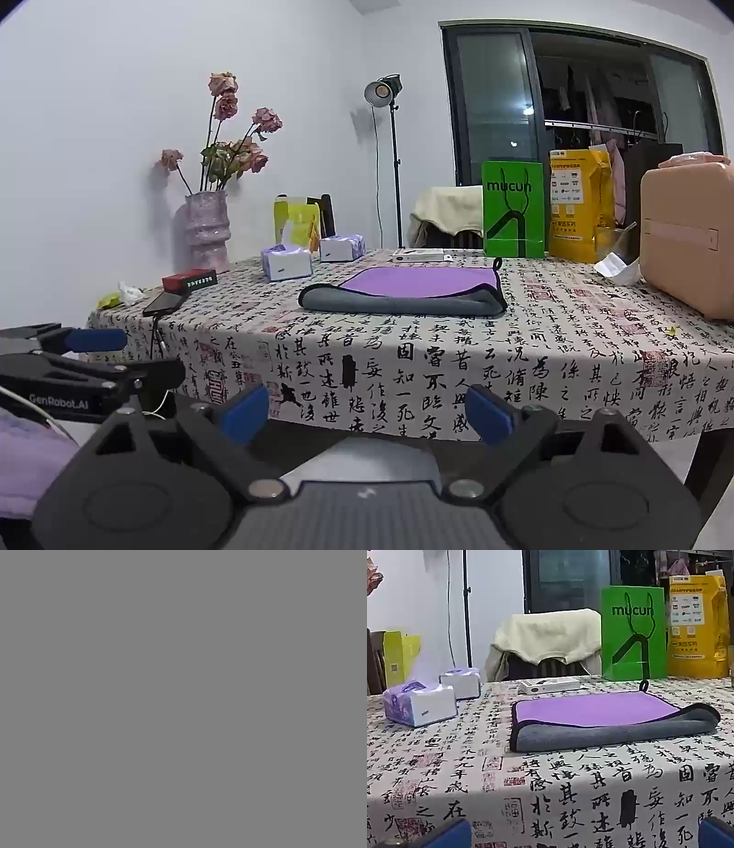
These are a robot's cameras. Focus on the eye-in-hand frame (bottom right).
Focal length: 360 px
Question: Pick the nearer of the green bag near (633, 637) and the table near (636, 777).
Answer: table

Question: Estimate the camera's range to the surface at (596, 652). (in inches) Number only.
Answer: 71.8

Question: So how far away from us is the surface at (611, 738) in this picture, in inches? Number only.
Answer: 17.7

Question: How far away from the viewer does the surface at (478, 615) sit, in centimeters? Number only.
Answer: 219.9

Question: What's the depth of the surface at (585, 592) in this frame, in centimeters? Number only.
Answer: 250.6

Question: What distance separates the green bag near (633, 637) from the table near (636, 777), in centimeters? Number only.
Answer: 68.6

